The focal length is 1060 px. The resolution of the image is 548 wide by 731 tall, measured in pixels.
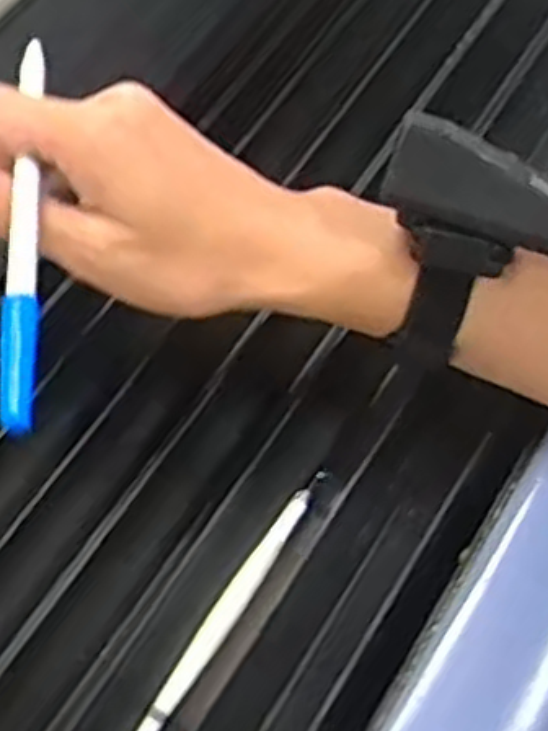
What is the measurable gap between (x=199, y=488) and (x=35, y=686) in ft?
0.338

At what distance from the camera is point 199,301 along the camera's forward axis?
0.386 m

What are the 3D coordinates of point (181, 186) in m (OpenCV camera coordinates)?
(-0.032, -0.063, 0.373)

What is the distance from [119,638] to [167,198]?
0.620ft

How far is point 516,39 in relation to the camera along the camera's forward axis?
0.613 m

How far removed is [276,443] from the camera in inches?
17.98

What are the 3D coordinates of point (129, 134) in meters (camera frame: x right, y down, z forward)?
(-0.050, -0.080, 0.368)

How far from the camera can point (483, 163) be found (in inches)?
14.31

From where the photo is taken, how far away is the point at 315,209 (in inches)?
15.75

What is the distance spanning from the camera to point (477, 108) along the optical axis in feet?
2.068

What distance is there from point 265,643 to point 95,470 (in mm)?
102

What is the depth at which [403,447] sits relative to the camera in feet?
1.450

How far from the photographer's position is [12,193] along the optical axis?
375 millimetres

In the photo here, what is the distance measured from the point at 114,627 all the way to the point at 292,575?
7.7cm

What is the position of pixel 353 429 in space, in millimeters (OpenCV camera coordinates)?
(33, 27, 447)

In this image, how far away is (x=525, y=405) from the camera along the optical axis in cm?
42.2

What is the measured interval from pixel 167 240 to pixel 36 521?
15.0 cm

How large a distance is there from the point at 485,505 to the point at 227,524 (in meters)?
0.109
